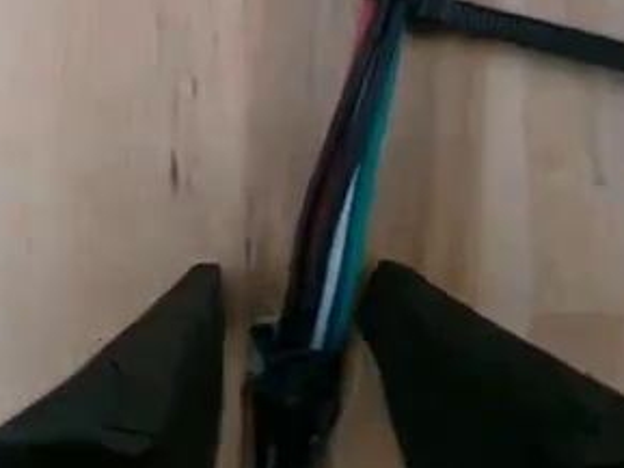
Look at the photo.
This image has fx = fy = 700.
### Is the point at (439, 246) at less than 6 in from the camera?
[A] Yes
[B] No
[A]

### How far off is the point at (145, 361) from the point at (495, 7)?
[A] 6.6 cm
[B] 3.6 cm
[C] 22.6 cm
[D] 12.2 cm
[A]

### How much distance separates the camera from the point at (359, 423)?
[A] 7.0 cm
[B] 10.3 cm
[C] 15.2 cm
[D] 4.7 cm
[B]

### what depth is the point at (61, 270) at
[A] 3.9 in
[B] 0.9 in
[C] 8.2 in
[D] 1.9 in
[A]

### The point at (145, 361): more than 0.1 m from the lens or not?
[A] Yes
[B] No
[B]

